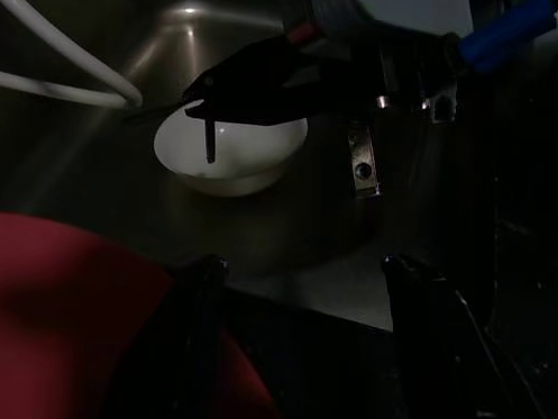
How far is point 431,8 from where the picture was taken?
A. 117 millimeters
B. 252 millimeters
A. 117 millimeters
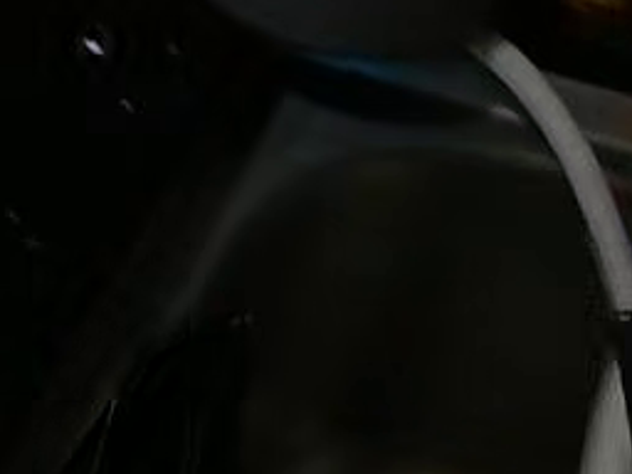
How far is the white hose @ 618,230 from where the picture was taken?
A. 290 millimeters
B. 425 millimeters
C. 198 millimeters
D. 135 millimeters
A. 290 millimeters
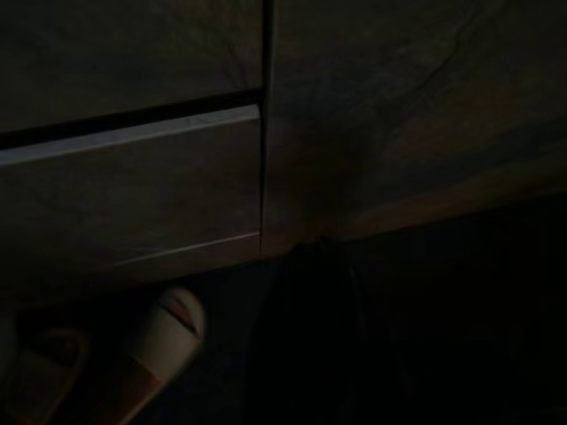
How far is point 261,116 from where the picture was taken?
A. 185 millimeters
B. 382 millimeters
A. 185 millimeters
